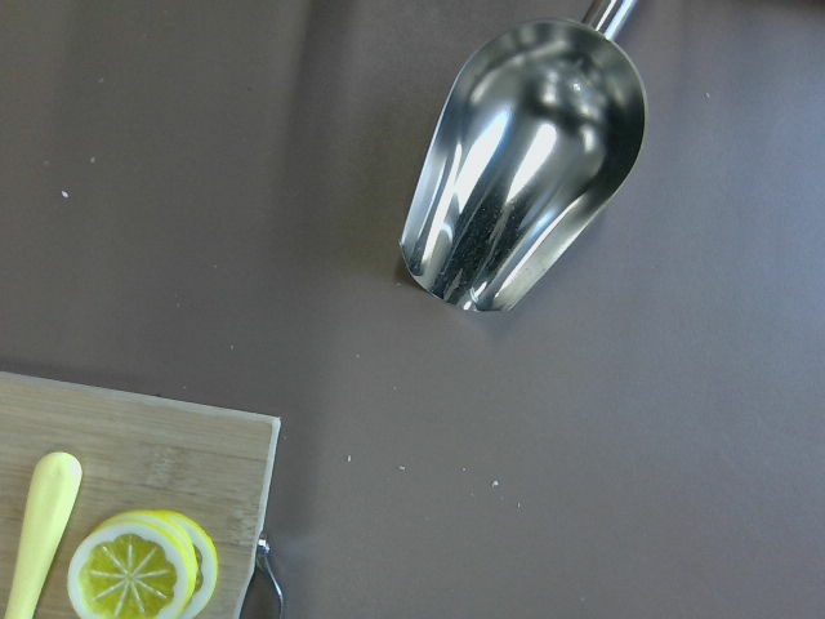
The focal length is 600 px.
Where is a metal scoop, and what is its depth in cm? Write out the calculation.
Location: (536, 141)
Edge pixels: (442, 111), (620, 183)
Apparent size = sqrt((620 - 442)^2 + (183 - 111)^2) = 192 px
Physical size ≈ 9.6 cm
Depth = focal length * physical size / apparent size = 600 * 9.6 / 192 = 30.0 cm
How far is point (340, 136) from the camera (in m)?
0.324
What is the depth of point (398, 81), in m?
0.326
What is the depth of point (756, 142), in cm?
33.5
